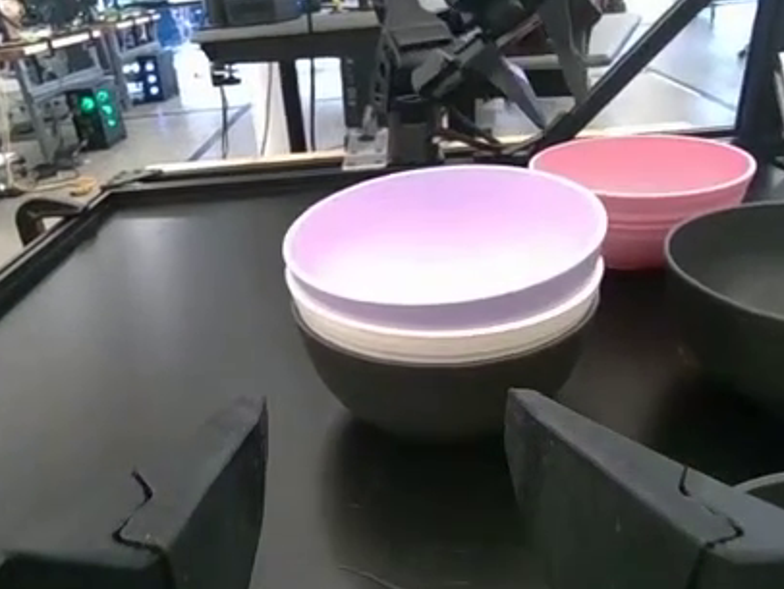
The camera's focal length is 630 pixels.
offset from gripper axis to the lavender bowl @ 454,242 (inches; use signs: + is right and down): 2.3, 1.1
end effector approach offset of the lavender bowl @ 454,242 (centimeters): 25.9
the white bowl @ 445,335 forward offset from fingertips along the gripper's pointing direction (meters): 0.129
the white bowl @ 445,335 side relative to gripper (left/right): right
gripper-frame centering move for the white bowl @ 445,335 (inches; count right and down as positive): 1.3, 1.4
